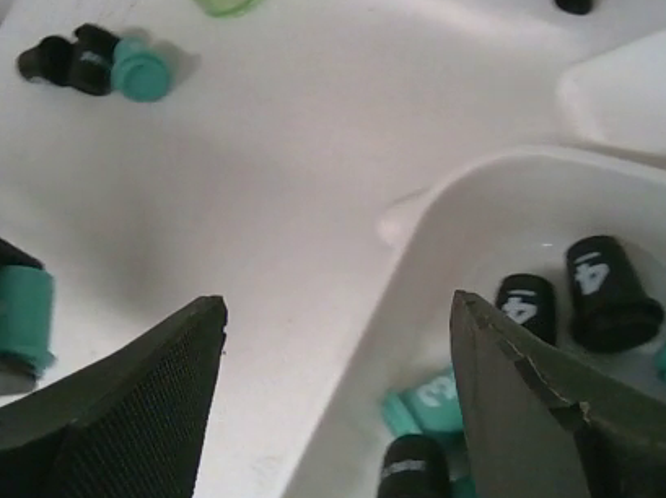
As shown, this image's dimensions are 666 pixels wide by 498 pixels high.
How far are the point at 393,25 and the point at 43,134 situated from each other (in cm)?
25.6

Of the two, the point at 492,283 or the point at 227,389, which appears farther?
the point at 227,389

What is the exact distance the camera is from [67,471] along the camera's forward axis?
68 mm

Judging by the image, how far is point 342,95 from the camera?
1.235ft

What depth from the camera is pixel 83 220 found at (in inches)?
15.87

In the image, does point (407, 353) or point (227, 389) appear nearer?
point (407, 353)

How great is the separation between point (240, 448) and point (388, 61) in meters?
0.231

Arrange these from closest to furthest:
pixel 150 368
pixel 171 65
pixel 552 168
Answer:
1. pixel 150 368
2. pixel 552 168
3. pixel 171 65

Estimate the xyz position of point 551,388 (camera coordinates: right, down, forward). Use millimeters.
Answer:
(30, 19, 89)

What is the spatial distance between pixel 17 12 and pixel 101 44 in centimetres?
15.4

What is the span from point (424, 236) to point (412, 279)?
18mm

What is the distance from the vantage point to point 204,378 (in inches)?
5.21

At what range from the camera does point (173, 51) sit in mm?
443

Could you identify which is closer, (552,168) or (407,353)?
(552,168)

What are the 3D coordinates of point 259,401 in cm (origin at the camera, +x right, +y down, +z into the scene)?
(-3.6, 7.5, 31.6)

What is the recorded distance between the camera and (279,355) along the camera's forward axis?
0.322 metres

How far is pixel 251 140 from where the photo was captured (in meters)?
0.385

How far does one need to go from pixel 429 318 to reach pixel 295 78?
0.182 meters

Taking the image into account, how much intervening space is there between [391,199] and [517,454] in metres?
0.251

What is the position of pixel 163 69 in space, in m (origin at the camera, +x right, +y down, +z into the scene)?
(-0.110, -0.117, 0.413)

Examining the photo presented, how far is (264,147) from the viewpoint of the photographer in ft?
1.247

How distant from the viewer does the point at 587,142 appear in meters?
0.272

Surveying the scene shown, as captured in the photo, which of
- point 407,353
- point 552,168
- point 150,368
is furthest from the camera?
point 407,353
